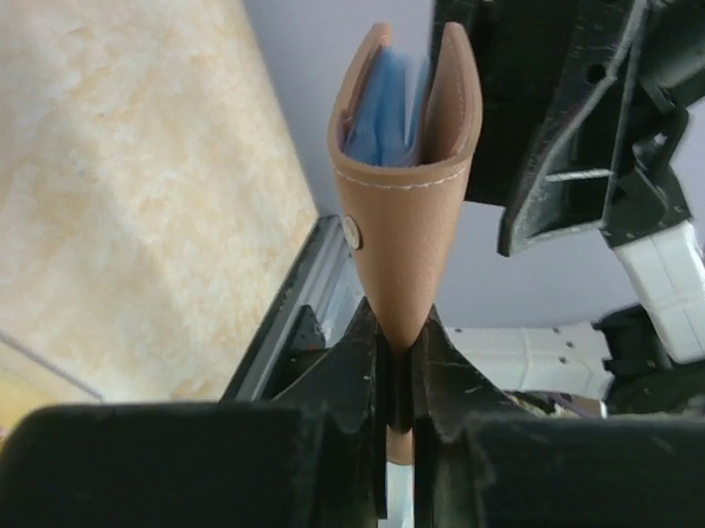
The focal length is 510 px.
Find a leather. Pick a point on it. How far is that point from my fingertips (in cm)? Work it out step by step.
Where the fingertips would meet: pixel (399, 313), depth ≈ 14.9 cm
Leather: pixel (399, 201), depth ≈ 8.7 cm
Forward = object depth − fingertip depth = 8.7 − 14.9 = -6.2 cm
Right of the fingertips ≈ 0.0 cm
Down from the fingertips ≈ -2.7 cm
Straight-line distance = √(forward² + right² + down²) = √((-6.2)² + 0.0² + (-2.7)²) = 6.8 cm
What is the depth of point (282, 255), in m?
0.615
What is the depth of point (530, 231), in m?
0.191
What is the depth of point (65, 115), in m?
0.333
